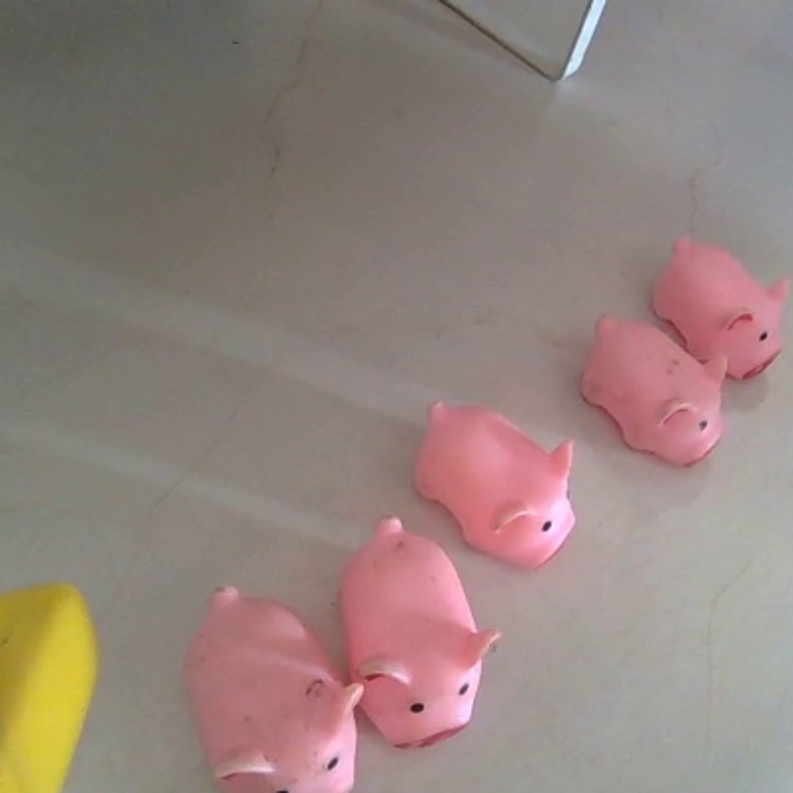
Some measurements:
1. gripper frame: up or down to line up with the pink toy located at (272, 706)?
Shift down.
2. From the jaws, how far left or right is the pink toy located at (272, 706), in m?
0.036 m to the left, approximately.
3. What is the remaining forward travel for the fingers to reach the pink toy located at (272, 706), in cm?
Roughly 4.1 cm ahead of the tips.
